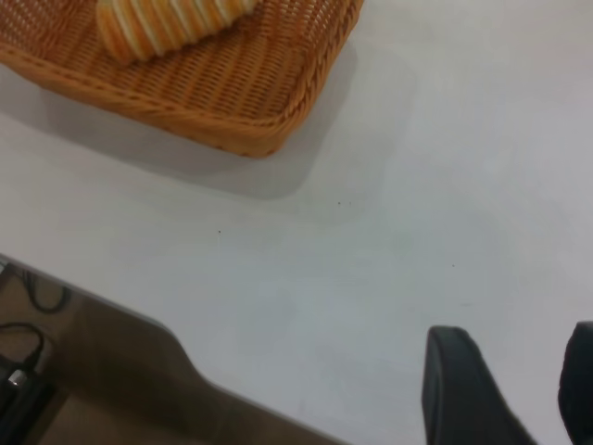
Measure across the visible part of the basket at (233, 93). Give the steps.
Real span ≈ 22.5 cm
Edges: (27, 78), (326, 78)
Span in pixels = 326 - 27 = 299 px
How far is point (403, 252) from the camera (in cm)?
45.7
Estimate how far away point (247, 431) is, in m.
1.195
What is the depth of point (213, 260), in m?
0.447
